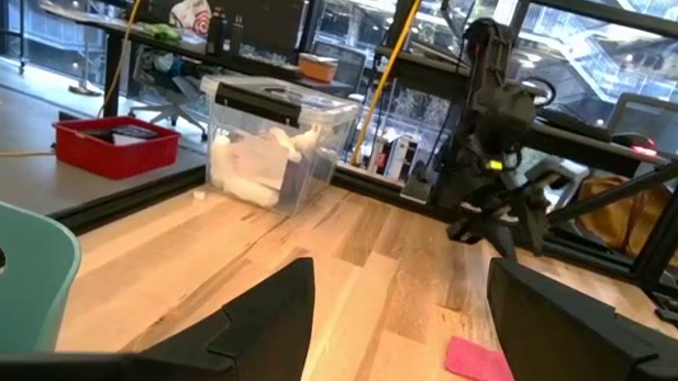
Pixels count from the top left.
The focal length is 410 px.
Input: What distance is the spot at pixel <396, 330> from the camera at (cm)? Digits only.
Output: 44
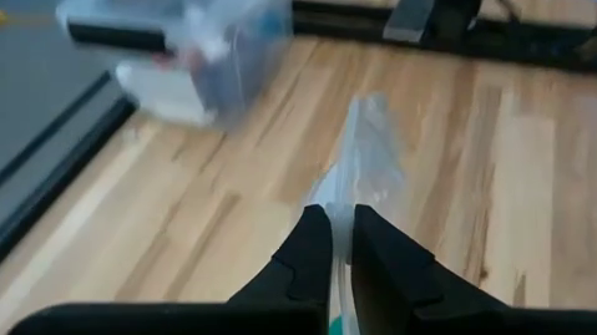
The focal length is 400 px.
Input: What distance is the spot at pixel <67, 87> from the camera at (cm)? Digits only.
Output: 213
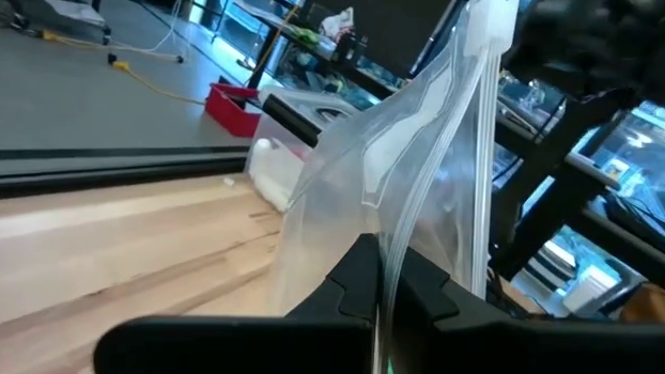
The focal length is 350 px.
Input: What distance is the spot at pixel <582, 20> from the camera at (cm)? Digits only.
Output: 26
